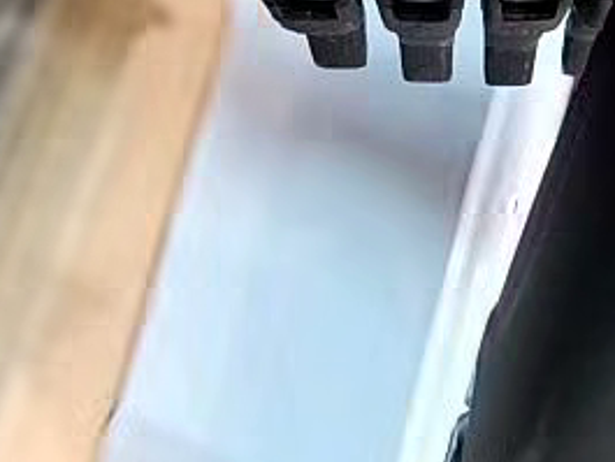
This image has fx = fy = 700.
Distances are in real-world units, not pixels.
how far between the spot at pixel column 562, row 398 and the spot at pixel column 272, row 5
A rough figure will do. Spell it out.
one hundred five millimetres
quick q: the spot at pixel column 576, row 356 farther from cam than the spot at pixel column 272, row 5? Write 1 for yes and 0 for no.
0
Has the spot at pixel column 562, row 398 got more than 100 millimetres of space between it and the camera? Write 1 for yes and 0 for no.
0
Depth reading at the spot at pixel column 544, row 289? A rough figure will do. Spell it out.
sixty-five millimetres
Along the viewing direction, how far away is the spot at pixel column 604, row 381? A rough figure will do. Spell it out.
sixty-two millimetres
